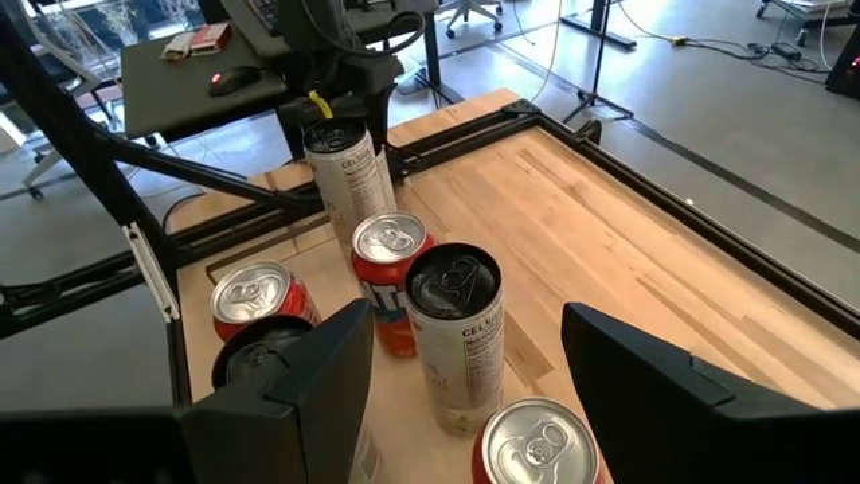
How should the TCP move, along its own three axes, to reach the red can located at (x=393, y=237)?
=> 44 mm left, then 54 mm down, then 207 mm forward
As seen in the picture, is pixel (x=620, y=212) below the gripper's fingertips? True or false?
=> false
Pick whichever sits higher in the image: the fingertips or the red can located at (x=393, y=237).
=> the red can located at (x=393, y=237)
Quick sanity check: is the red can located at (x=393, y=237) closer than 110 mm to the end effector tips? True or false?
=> false
